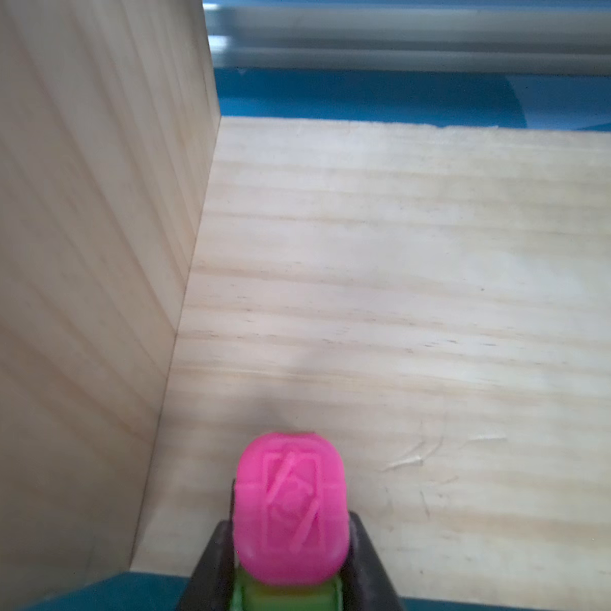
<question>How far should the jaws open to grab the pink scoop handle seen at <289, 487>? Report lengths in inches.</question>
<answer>about 0.9 in</answer>
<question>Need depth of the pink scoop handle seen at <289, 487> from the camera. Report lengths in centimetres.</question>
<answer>about 6.9 cm</answer>
